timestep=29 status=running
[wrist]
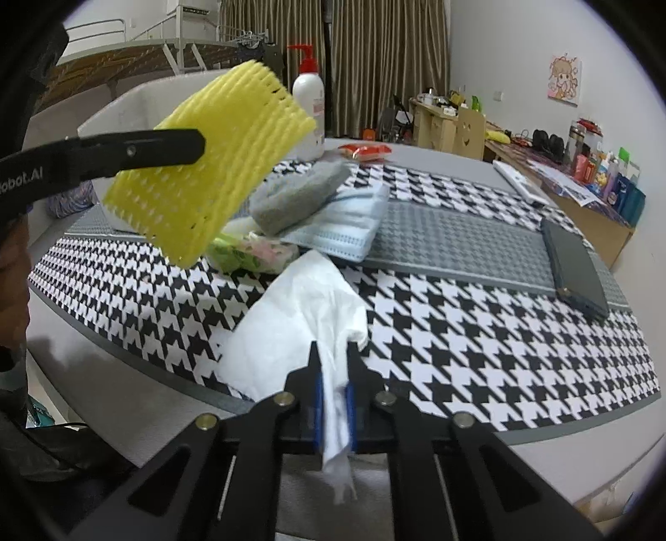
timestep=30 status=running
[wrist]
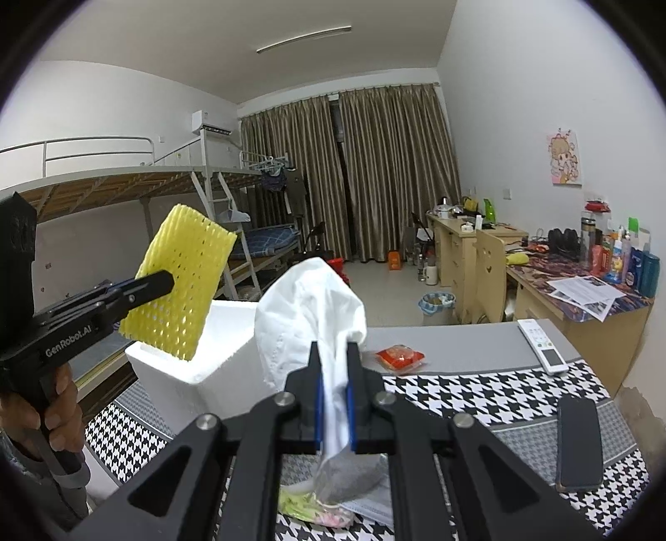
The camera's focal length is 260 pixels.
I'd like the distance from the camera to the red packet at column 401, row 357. 41.1 centimetres.
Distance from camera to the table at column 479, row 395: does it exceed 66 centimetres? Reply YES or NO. NO.
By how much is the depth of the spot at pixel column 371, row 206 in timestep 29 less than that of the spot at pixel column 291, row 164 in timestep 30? 350.4 centimetres.
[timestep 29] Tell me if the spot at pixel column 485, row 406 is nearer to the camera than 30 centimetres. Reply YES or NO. YES.
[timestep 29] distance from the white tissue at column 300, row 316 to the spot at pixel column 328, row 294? 2.2 centimetres.
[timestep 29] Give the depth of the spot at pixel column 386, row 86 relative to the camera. 269.0 centimetres.
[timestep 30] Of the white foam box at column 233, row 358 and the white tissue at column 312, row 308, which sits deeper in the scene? The white foam box.
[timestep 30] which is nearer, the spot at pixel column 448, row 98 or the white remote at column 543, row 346 The white remote at column 543, row 346.
